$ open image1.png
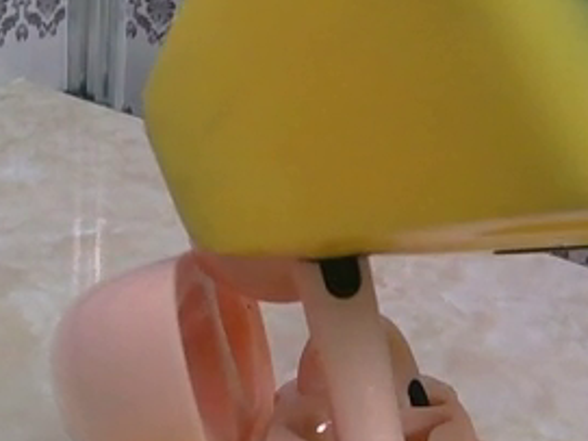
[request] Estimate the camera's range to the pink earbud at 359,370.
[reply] around 6.6 cm
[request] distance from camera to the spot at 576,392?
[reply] around 43.0 cm
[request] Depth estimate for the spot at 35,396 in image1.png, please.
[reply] around 38.0 cm
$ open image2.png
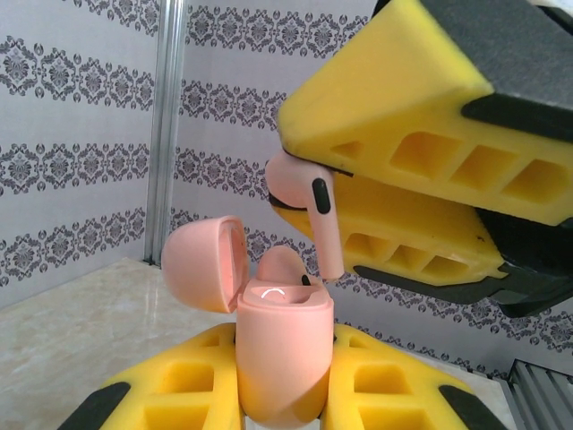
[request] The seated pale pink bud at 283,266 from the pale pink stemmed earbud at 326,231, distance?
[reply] around 1.9 cm
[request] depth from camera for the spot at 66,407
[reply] around 36.7 cm
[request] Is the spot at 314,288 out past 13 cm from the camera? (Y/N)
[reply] N
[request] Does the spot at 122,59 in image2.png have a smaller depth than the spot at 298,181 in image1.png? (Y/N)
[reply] N
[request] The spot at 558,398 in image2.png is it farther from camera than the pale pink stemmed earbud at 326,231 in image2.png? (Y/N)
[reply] Y
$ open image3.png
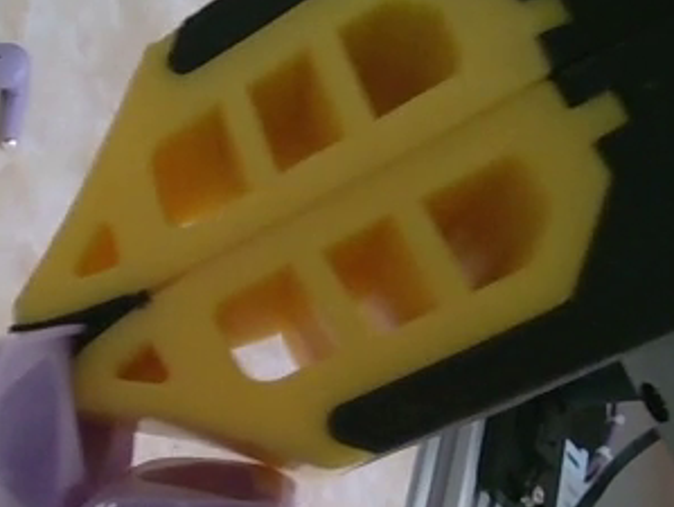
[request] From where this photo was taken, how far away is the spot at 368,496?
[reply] around 38.9 cm
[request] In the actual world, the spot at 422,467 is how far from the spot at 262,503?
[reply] around 35.1 cm
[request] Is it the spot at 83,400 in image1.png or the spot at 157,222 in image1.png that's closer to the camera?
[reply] the spot at 83,400 in image1.png
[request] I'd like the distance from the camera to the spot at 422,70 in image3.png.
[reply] around 9.8 cm
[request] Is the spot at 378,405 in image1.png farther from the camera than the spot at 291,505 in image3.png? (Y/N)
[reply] N
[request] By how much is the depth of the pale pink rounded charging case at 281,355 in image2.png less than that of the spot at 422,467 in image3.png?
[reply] 36.2 cm
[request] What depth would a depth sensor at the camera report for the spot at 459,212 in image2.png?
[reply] around 9.6 cm
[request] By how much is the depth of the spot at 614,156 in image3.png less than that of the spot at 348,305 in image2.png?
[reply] 58.8 cm
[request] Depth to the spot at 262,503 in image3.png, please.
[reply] around 8.8 cm
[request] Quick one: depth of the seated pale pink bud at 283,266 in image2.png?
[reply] around 8.8 cm
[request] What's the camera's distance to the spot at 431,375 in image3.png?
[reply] around 8.5 cm
